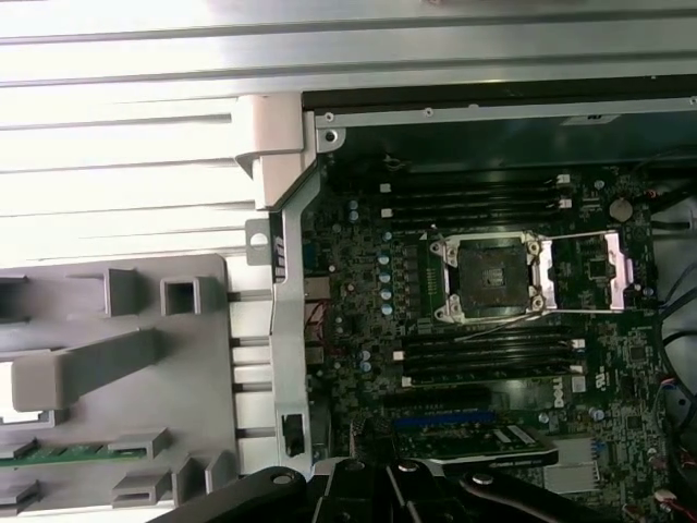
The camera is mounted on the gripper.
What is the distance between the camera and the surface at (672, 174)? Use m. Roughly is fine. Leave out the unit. 0.38
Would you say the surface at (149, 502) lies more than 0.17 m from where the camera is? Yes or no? Yes.
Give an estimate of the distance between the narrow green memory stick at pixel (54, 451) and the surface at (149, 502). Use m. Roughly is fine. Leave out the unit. 0.09
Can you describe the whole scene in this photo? An open computer case with a green motherboard lies on a ribbed metallic surface, with its processor socket exposed and long black slots on either side. To the left is a grey fixture with raised blocks and a thin green strip resting in it. Black gripper parts are visible along the bottom edge.
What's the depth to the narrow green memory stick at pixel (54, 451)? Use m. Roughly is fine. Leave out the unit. 0.35
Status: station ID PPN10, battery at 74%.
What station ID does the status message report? The station ID is PPN10.
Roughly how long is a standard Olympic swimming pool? 50 metres
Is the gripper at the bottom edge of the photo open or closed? Closed or nearly closed
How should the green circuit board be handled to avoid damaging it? By its edges, with anti-static protection
